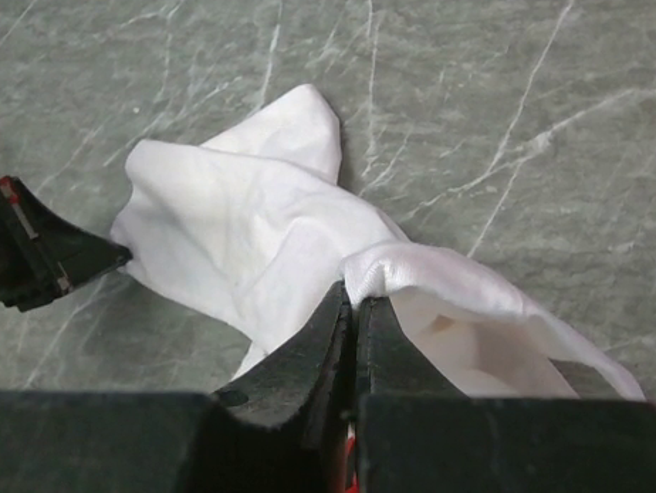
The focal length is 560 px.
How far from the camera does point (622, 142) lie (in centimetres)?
39.9

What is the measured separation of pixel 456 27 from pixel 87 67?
0.415 metres

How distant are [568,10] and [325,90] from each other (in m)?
0.222

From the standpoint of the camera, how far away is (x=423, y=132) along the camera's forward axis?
464mm

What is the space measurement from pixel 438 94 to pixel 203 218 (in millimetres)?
231

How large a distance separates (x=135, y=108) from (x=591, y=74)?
444 millimetres

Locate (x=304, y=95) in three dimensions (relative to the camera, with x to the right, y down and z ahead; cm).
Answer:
(-2.1, -13.5, 50.2)

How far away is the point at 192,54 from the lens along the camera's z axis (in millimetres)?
589

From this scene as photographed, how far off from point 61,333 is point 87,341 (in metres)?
0.033

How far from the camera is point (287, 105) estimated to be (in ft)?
1.676

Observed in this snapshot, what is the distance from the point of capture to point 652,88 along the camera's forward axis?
0.402 metres

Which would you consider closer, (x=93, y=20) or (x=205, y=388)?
(x=205, y=388)

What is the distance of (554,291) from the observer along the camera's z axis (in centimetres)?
38.9

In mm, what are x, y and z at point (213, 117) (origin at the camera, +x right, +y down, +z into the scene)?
(-111, -126, 553)

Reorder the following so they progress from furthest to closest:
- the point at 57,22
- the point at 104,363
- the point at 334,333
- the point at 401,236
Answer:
the point at 57,22, the point at 104,363, the point at 401,236, the point at 334,333

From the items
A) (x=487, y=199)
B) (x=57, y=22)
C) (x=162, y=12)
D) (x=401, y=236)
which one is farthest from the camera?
(x=57, y=22)

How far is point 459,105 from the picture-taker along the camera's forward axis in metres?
0.459

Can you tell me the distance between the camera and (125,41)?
2.073 ft

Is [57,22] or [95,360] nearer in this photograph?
[95,360]

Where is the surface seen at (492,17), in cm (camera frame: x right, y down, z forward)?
(14.3, -20.0, 47.0)

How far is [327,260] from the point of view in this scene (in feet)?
1.319

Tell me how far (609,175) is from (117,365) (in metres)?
0.439
